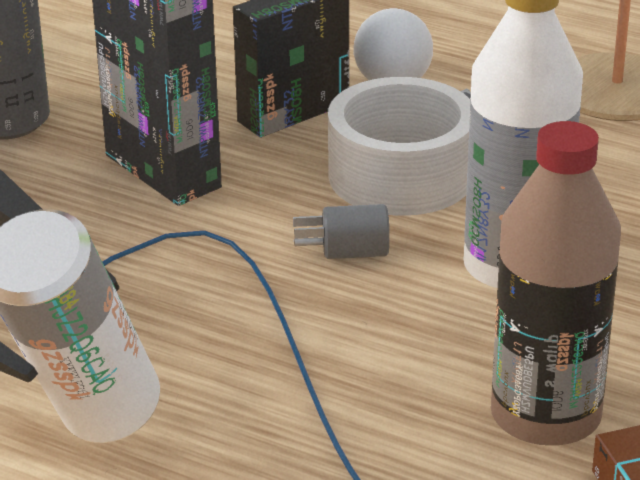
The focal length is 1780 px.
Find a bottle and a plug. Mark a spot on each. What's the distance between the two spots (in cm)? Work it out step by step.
Bottle: at (555, 294), depth ≈ 90.0 cm
Plug: at (346, 231), depth ≈ 108.3 cm
Gap across the image ≈ 10.8 cm
Depth gap = 108.3 - 90.0 = 18.3 cm
Total distance = √(gap across the image² + depth gap²) = √(10.8² + 18.3²) = 21.2 cm
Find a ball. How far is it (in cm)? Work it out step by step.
Position in the image: (393, 45)
Edge pixels: (354, 45), (432, 42)
Apparent size = √((432 - 354)² + (45 - 42)²) = 78 px
Real size ≈ 5.6 cm
Depth = focal length · real size / apparent size = 1780 · 5.6 / 78 = 127.8 cm
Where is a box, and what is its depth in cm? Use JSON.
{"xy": [288, 60], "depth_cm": 120.6}
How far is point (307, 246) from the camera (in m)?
1.114
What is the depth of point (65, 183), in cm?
117.8
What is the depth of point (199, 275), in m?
1.089
